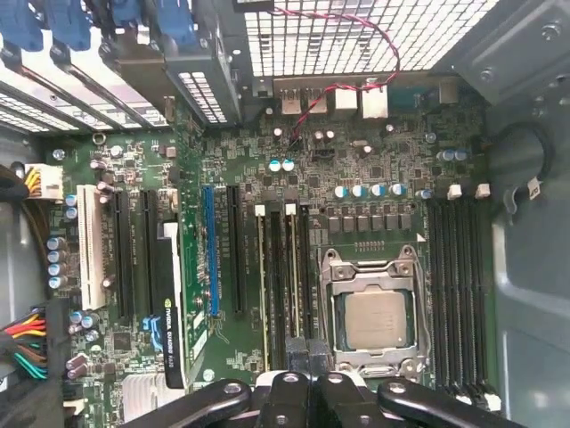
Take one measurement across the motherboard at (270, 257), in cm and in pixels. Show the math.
True size ≈ 31.3 cm
Opposite edges: (51, 274), (487, 242)
Apparent size = √((487 - 51)² + (274 - 242)²) = 437 px
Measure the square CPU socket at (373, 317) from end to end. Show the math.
True size ≈ 4.4 cm
Opposite edges: (344, 319), (406, 315)
Apparent size = √((406 - 344)² + (319 - 315)²) = 62 px
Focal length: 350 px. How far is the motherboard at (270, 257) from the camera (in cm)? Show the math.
Distance from the camera = focal length · true size / apparent size = 350 · 31.3 / 437 = 25.1 cm
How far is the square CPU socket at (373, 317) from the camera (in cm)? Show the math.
Distance from the camera = focal length · true size / apparent size = 350 · 4.4 / 62 = 24.8 cm
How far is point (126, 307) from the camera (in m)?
0.245
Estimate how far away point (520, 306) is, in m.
0.233
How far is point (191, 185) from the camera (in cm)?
20.6
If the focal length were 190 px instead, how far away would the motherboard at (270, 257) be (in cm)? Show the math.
Distance from the camera = focal length · true size / apparent size = 190 · 31.3 / 437 = 13.6 cm
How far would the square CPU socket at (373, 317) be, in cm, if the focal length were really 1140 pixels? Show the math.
Distance from the camera = focal length · true size / apparent size = 1140 · 4.4 / 62 = 80.9 cm
